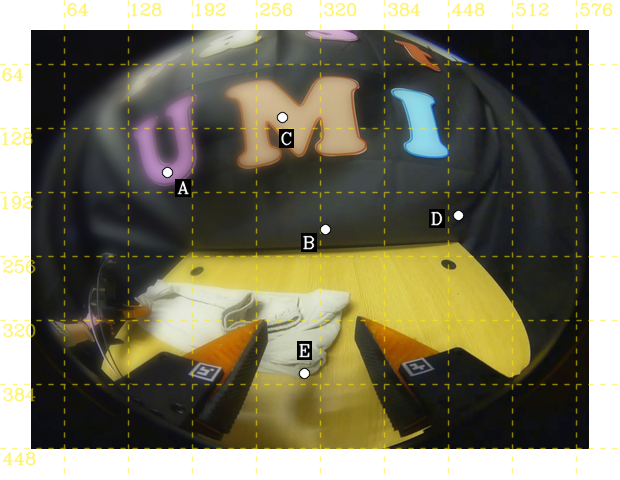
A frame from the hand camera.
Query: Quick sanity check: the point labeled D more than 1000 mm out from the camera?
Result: No
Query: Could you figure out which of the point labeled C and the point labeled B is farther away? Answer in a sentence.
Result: Checking the point labeled C against the point labeled B, the farther from the camera turns out to be the point labeled B.
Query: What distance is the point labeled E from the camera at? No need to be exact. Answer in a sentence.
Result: The distance between the lens and the point labeled E is 242 mm.
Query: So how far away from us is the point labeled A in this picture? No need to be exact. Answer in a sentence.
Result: The point labeled A sits 415 mm from the camera.
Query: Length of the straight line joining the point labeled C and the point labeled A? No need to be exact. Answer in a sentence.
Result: The point labeled C and the point labeled A sit about 380 mm from each other.
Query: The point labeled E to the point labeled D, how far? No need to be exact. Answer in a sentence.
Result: As the crow flies, the point labeled E to the point labeled D is 673 mm.
